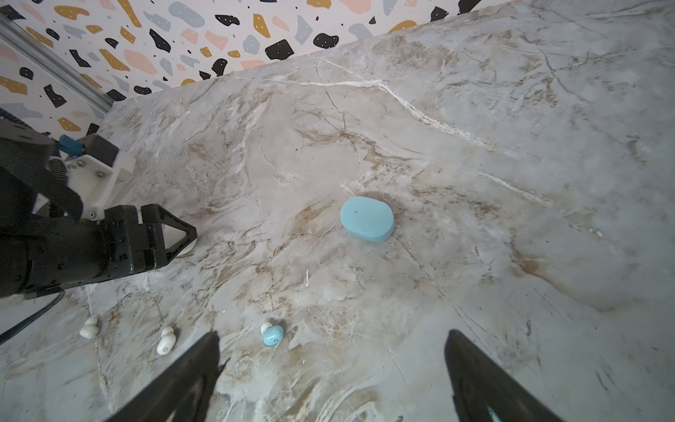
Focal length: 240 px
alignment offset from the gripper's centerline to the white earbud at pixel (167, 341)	left: 195 mm and down: 165 mm
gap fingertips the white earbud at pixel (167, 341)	282 mm
